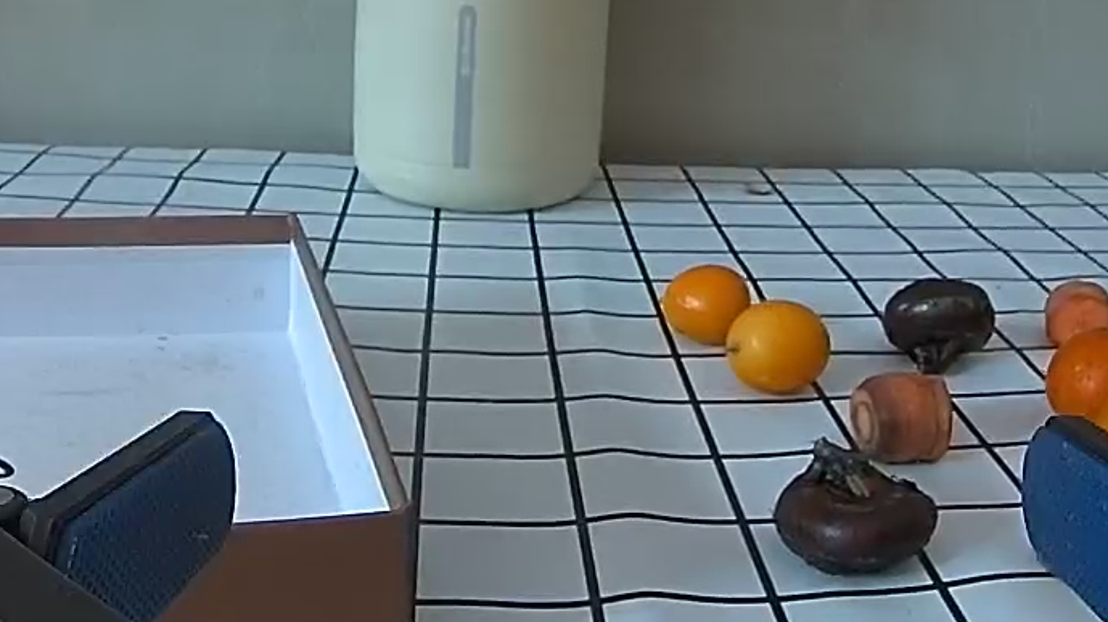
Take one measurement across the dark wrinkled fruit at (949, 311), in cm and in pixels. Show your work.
True size ≈ 4.0 cm
Opposite edges: (894, 346), (983, 291)
Size in pixels = √((983 − 894)² + (346 − 291)²) = 105 px
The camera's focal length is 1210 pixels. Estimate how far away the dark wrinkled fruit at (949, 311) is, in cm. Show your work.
Distance = focal length × true size / size in pixels = 1210 × 4.0 / 105 = 46.1 cm
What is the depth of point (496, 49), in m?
0.58
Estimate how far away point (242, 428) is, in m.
0.36
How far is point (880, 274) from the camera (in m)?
0.56
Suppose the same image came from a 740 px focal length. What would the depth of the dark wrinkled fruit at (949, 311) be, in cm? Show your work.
Distance = focal length × true size / size in pixels = 740 × 4.0 / 105 = 28.2 cm
